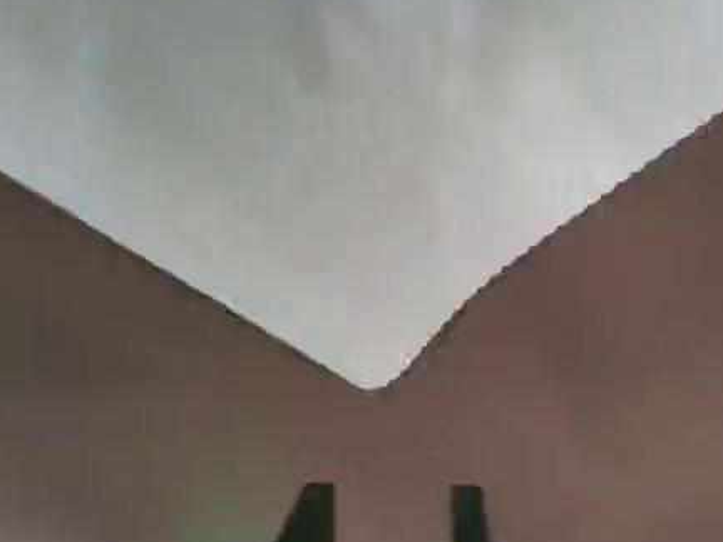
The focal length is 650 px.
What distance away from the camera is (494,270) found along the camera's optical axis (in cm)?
25.4

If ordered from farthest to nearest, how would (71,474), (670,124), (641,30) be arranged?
(71,474), (670,124), (641,30)

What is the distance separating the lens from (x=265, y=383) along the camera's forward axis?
278 millimetres

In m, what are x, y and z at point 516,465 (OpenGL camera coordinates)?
(0.084, -0.106, -0.342)

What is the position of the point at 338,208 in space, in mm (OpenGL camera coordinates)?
(-7, 21, -225)

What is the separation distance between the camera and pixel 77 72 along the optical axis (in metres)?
0.186

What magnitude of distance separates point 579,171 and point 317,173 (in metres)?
0.093

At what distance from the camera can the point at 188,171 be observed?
20.8 cm

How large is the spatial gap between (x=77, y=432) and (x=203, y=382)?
6.0 centimetres

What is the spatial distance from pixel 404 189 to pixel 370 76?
0.042 m

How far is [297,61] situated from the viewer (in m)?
0.191

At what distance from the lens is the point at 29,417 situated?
0.273m

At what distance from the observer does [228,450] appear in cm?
30.5

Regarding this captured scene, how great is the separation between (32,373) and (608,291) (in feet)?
0.761

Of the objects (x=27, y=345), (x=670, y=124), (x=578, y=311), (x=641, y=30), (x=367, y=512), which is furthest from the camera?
(x=367, y=512)

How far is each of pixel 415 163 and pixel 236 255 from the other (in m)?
0.070

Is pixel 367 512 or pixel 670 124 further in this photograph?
pixel 367 512

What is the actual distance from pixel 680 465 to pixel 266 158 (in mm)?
310

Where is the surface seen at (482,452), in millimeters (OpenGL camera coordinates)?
(63, -95, -330)

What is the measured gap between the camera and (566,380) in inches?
11.73

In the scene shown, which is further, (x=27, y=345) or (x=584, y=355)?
(x=584, y=355)

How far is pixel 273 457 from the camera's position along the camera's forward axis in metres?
0.311

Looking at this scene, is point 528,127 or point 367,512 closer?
point 528,127
